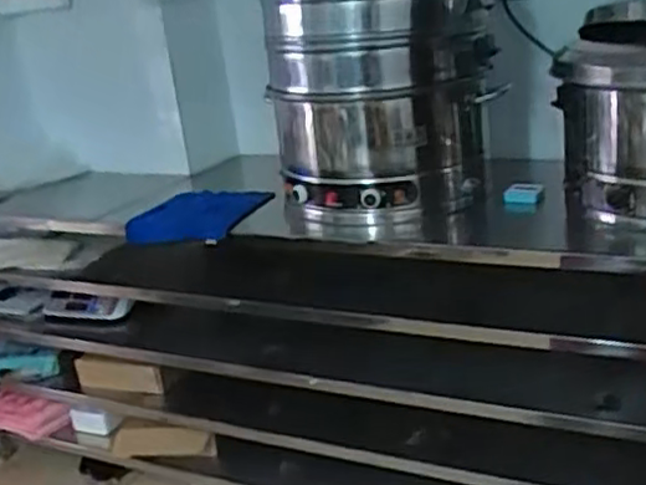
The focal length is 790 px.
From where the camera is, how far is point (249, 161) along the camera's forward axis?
2.418 metres

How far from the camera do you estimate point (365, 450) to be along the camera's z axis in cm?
189.9

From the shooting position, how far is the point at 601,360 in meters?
1.488

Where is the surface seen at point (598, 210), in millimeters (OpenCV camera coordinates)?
(531, -61, 1489)

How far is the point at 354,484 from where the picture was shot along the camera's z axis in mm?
1965

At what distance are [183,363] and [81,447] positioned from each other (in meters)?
0.563

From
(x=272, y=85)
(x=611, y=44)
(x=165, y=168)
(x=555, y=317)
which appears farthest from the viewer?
(x=165, y=168)

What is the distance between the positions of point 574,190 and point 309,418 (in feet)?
2.823

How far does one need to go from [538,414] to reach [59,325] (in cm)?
142.3

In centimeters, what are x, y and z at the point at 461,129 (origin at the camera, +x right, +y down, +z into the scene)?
(29.7, -24.1, 166.9)

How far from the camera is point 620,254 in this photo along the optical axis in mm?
1416

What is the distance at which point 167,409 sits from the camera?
2.220m

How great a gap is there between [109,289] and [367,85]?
101.4 centimetres

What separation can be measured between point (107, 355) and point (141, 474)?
0.367 metres

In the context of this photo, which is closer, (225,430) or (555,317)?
(555,317)

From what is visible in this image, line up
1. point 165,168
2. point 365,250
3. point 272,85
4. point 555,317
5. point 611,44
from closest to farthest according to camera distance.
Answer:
point 611,44
point 555,317
point 365,250
point 272,85
point 165,168

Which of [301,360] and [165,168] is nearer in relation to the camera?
[301,360]

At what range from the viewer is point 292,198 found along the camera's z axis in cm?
184.1

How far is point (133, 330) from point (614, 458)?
1.279 meters

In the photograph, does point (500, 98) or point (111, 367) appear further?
point (111, 367)

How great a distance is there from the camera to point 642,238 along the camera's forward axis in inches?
56.75

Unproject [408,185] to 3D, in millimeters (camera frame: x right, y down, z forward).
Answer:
(182, -121, 1672)

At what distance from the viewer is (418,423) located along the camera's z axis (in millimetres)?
1783
